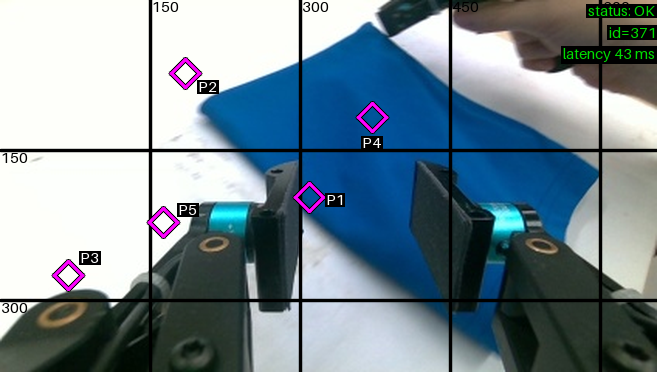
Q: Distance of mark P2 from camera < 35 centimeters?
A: yes
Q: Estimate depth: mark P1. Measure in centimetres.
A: about 19.7 centimeters
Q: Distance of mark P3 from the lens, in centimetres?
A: about 15.4 centimeters
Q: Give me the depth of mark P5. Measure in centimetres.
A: about 17.8 centimeters
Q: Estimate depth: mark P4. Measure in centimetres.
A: about 25.2 centimeters
